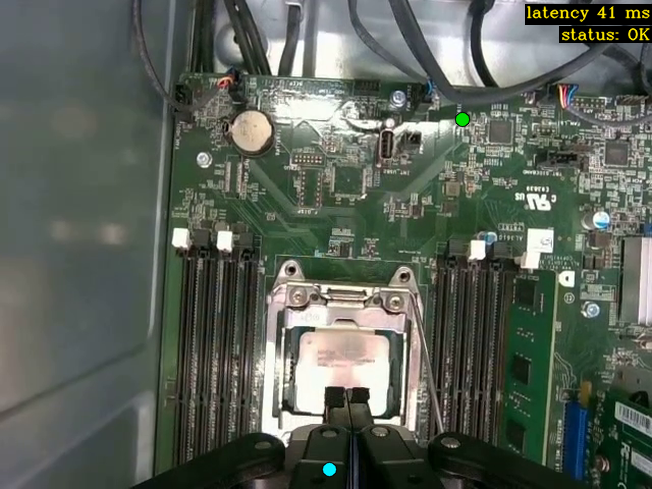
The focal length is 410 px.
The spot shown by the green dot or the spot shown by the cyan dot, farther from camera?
spot shown by the green dot
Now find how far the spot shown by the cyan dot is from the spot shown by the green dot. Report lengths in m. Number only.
0.171
